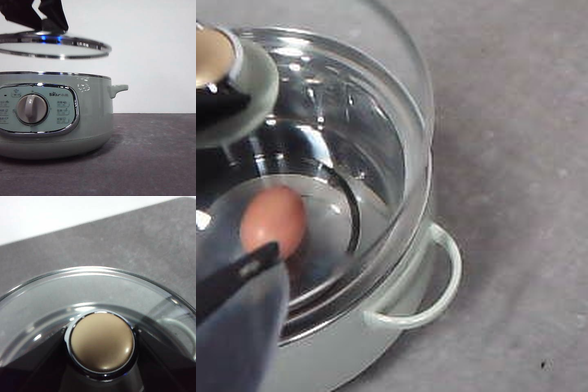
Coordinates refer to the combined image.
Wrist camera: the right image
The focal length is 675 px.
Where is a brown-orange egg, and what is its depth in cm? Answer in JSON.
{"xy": [274, 218], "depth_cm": 45.8}
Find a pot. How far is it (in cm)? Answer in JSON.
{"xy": [339, 364], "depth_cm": 43.0}
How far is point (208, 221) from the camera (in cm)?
52.6
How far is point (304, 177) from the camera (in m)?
0.547
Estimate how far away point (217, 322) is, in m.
0.098
